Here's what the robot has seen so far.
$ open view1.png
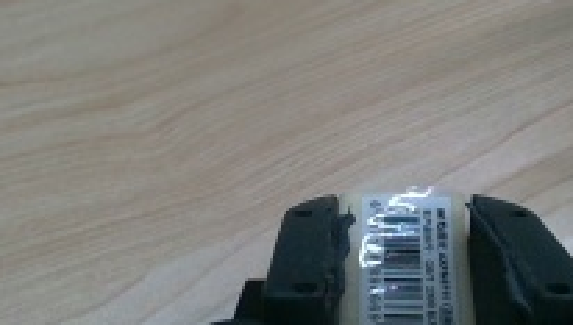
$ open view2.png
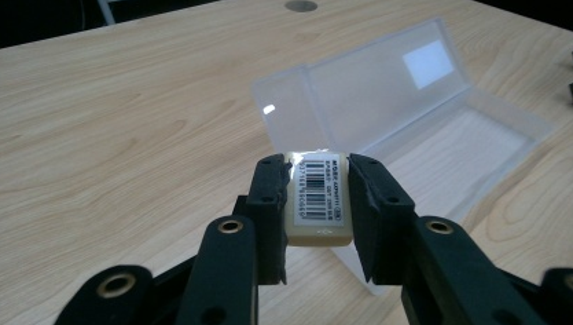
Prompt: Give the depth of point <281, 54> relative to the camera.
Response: 0.345 m

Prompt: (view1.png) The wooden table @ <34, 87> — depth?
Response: 0.202 m

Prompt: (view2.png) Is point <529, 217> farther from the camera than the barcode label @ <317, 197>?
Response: Yes

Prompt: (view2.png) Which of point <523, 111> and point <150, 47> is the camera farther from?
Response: Point <150, 47>

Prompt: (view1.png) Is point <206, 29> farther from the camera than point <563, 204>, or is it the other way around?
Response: Point <206, 29>

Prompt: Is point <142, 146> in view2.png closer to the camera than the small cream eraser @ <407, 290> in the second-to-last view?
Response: No

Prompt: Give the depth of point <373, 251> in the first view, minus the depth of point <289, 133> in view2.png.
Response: -0.093 m

